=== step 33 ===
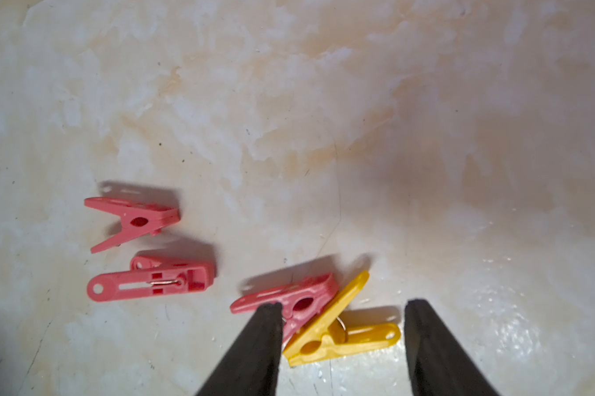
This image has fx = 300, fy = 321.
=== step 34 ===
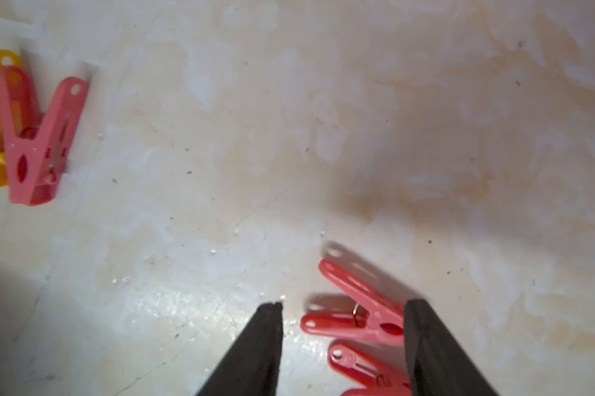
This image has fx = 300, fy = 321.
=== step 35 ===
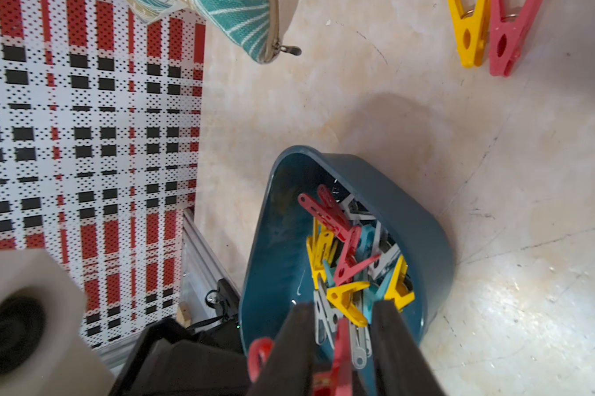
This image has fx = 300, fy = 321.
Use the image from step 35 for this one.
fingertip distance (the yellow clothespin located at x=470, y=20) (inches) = 7
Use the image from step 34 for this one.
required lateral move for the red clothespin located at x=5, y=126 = left
